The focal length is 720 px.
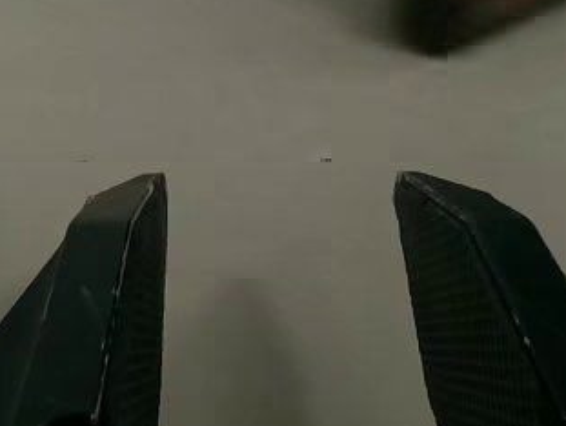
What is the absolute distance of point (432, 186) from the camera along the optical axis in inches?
3.66

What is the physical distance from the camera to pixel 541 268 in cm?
7.5

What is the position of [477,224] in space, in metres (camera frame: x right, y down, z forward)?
(0.021, 0.001, 0.080)

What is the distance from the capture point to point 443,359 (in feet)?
0.293

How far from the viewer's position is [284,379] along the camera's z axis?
10.9 centimetres

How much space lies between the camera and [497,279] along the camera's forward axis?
2.90 inches

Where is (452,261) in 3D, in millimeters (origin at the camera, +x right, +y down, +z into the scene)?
(19, 5, 83)

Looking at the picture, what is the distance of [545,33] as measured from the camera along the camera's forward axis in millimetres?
188

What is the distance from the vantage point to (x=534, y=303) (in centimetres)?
7.1

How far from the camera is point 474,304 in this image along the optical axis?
0.255ft

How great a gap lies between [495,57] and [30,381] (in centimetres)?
15.0

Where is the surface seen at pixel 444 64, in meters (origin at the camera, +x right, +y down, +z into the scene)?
(0.039, -0.036, 0.177)

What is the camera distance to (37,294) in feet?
0.230
